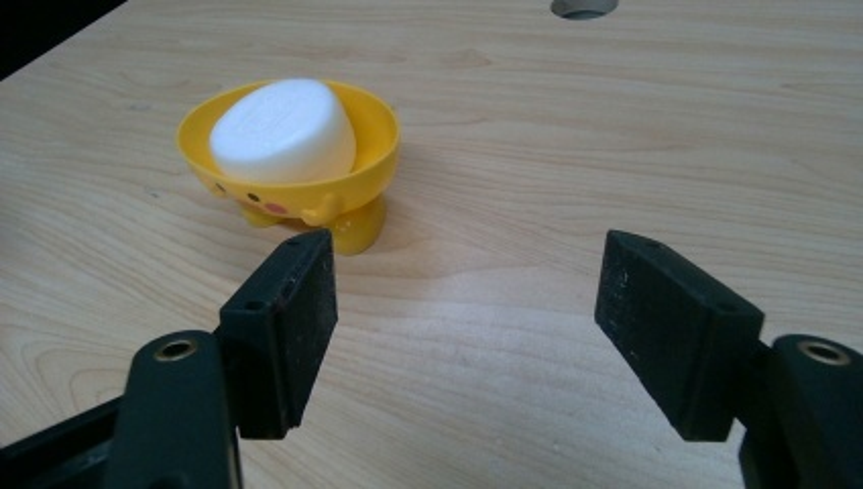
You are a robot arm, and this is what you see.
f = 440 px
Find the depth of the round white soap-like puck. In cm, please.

19.1 cm.

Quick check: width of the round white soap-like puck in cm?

6.4 cm.

